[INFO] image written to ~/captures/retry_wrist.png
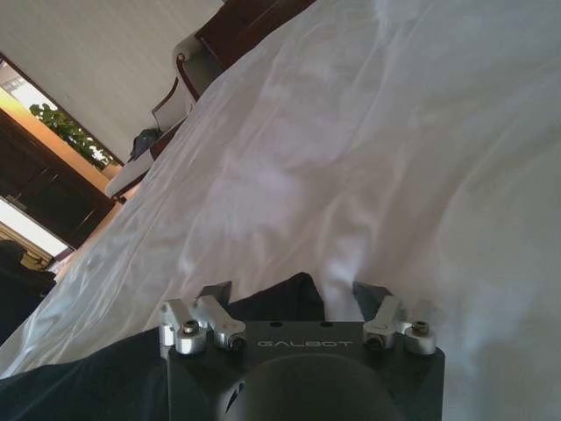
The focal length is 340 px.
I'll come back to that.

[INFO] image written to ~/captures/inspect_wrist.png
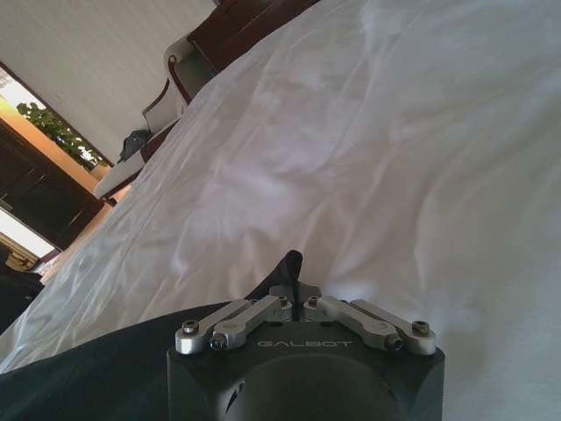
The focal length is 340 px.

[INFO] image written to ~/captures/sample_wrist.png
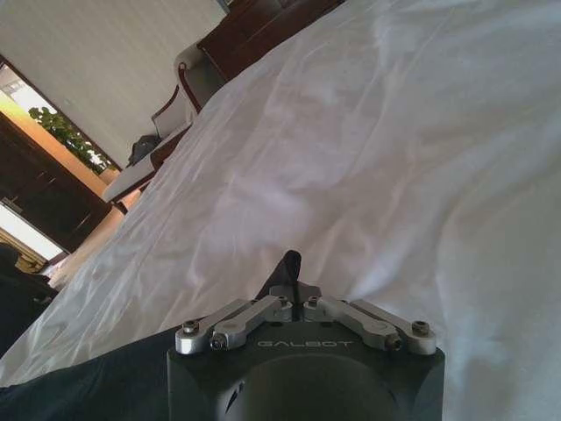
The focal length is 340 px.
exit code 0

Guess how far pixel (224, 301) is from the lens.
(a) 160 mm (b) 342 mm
(b)
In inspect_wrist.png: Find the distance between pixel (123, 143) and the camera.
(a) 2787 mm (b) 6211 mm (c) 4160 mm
(c)
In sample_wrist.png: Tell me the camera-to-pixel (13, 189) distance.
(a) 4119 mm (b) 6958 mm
(a)
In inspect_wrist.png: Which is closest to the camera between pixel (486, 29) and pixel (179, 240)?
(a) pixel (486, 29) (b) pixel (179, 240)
(a)
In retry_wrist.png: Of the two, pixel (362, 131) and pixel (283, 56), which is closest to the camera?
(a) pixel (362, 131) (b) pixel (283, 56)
(a)
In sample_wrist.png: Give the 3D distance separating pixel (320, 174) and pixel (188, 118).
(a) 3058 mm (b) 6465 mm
(a)
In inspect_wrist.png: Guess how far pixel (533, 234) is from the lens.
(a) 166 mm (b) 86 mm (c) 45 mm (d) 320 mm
(a)
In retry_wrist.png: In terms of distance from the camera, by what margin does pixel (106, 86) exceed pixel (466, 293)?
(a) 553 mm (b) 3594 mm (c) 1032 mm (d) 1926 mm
(b)
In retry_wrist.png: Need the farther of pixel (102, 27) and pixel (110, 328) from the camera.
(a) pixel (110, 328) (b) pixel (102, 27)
(b)
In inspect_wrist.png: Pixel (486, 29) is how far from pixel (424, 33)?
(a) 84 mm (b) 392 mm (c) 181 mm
(a)
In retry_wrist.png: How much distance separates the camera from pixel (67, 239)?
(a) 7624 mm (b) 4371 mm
(b)
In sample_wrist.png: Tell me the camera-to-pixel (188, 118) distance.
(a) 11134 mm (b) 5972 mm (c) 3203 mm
(c)
